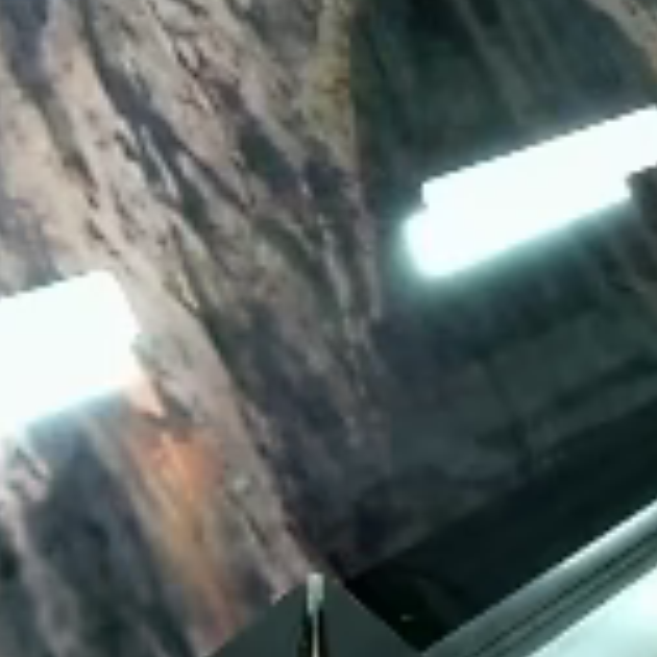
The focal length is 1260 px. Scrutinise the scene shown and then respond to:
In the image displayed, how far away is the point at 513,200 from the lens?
0.623 m

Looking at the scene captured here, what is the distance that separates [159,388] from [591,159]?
0.296m

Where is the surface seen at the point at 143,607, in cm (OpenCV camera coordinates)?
(-6.7, 10.1, 44.5)

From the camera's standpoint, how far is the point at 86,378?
463 millimetres

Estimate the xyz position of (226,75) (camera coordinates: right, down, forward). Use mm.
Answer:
(-44, -108, 547)

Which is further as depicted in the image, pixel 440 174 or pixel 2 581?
pixel 440 174

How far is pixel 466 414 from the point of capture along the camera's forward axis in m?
0.561

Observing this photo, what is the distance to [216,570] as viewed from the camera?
47.0 cm

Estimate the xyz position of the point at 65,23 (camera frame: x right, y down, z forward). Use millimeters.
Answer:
(-105, -121, 509)

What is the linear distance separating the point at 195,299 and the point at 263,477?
76mm

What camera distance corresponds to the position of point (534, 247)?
62.1 cm

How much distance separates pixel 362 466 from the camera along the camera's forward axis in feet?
1.708

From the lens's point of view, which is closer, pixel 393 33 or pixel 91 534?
pixel 91 534

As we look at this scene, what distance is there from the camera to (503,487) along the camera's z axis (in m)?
0.558

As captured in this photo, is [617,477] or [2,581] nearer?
[2,581]

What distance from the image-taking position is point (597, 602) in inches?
22.36

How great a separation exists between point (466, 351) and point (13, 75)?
22.9 centimetres

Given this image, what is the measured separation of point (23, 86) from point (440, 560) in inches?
10.03

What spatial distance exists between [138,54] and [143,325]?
11.9 centimetres

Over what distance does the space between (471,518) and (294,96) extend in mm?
202

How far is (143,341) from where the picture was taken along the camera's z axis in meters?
0.482
